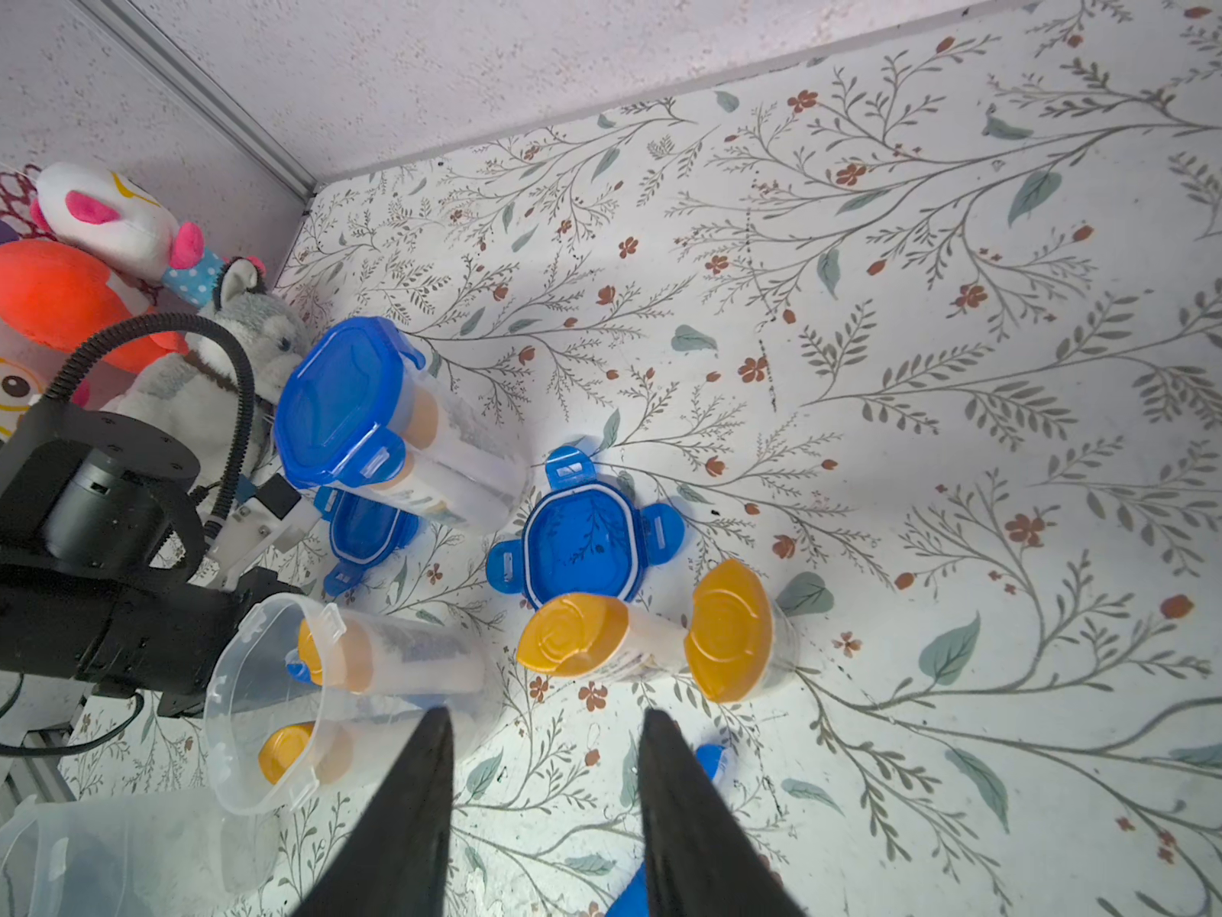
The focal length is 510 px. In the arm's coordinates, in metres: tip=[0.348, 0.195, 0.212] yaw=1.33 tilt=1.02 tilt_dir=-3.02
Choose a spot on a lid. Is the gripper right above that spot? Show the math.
Lid: pixel (732, 628)
Going straight down, the gripper lands at: (753, 732)
Gap right in the picture ≈ 0.020 m, ignoring height (the point only appears left of the landing spot because of the viewpoint)
Gap up in the picture ≈ 0.029 m
Picture right, in the arm's axes = (cos(yaw), sin(yaw)) = (cos(1.33), sin(1.33)) = (0.238, 0.971)
Picture up, in the arm's axes = (-sin(yaw), cos(yaw)) = (-0.971, 0.238)
Move = gap right × picture right + gap up × picture up = 0.020 × (0.238, 0.971) + 0.029 × (-0.971, 0.238) = (-0.023, 0.026) m
New position = tip + move = (0.348, 0.195) + (-0.023, 0.026) = (0.325, 0.221) m
Length of the move = √((-0.023)² + 0.026²) = 0.035 m
Lined up (within 0.02 m)? 0.035 ≥ 0.02, so no
